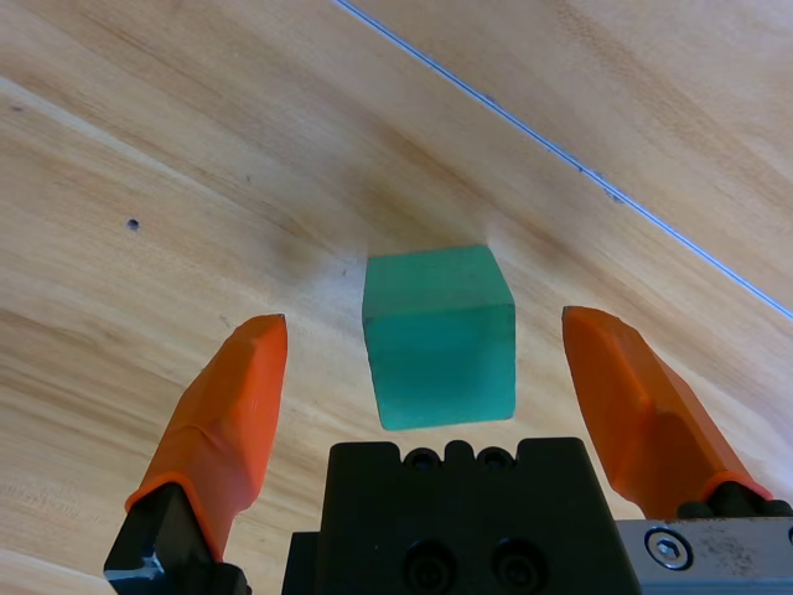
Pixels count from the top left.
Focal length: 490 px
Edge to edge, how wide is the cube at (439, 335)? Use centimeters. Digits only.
3.9
